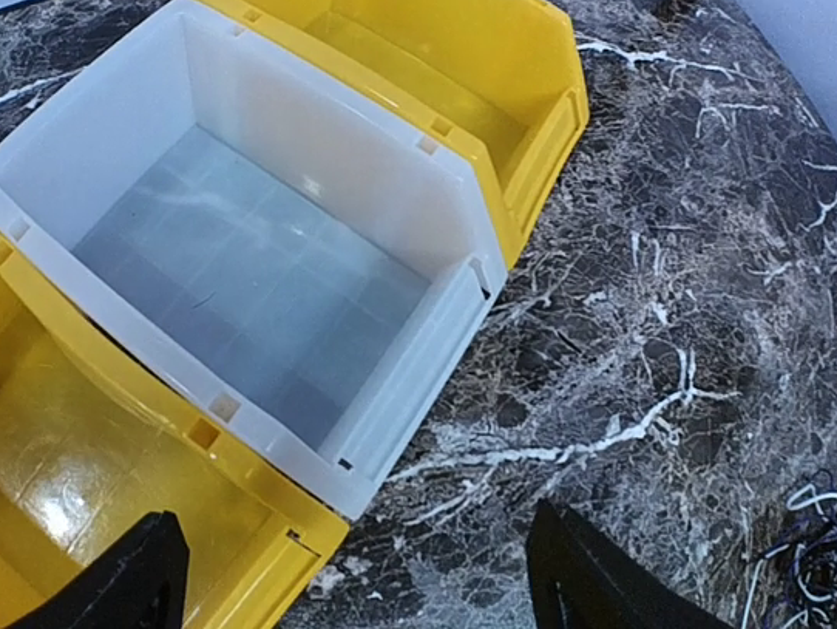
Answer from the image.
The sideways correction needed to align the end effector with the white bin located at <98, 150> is 107 millimeters to the left.
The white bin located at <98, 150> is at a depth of 201 millimeters.
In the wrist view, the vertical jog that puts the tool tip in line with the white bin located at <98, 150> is 47 millimeters up.
